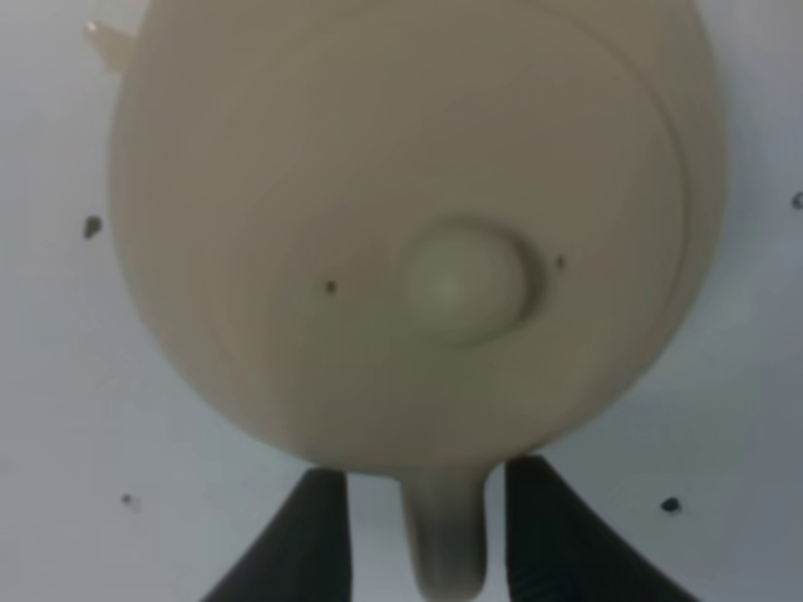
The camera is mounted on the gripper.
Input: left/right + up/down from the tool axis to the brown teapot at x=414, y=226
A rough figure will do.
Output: The offset is 0 cm to the left and 4 cm up.
